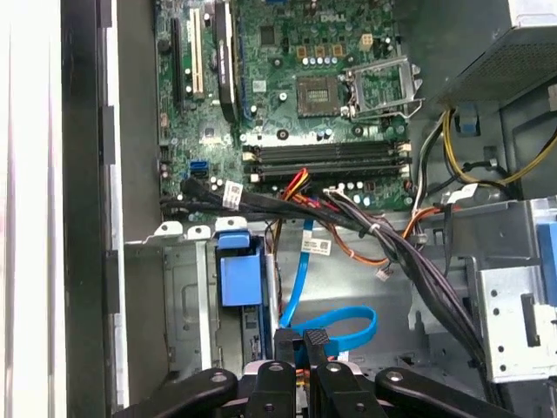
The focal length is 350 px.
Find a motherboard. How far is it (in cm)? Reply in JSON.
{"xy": [277, 87], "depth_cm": 34.6}
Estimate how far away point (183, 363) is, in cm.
32.8
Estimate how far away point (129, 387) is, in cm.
17.3
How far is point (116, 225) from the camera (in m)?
0.177
